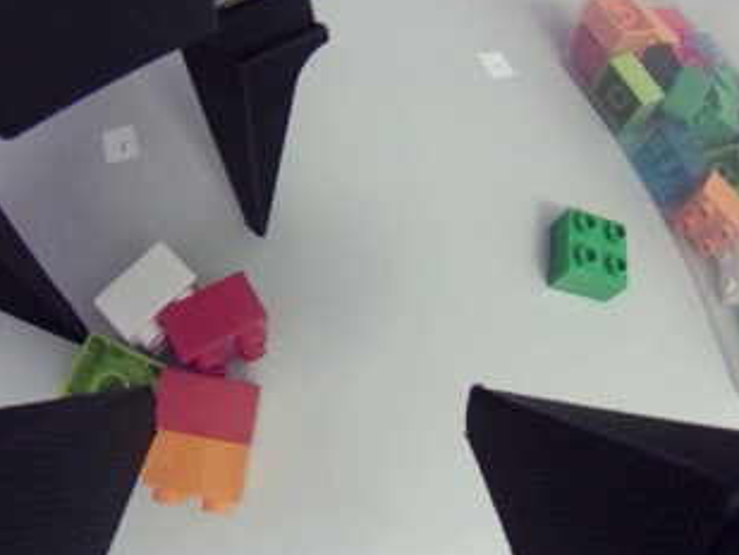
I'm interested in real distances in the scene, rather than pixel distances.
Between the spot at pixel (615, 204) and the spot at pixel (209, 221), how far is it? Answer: 19.7 cm.
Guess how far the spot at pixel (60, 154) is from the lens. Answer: 21.4 cm.
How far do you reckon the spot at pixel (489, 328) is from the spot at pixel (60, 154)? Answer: 20.3 cm.
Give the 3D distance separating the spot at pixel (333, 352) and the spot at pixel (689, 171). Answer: 18.9 cm.
